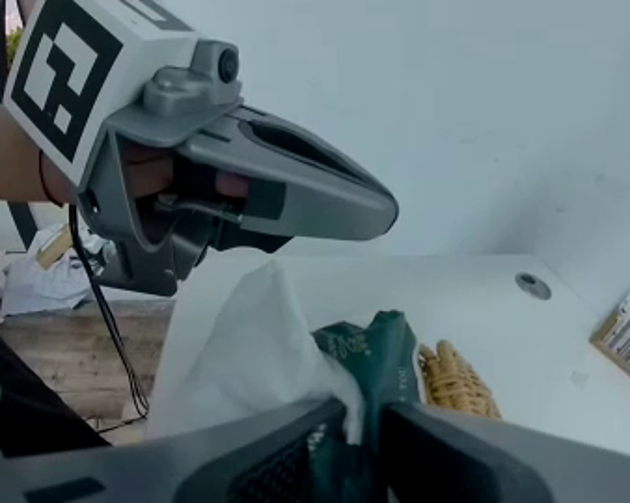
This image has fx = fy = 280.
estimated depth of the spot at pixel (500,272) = 36 cm.
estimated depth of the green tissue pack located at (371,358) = 11 cm.
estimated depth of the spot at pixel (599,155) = 27 cm.
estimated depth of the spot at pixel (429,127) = 69 cm.
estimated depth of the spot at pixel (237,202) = 13 cm.
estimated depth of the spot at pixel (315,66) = 67 cm.
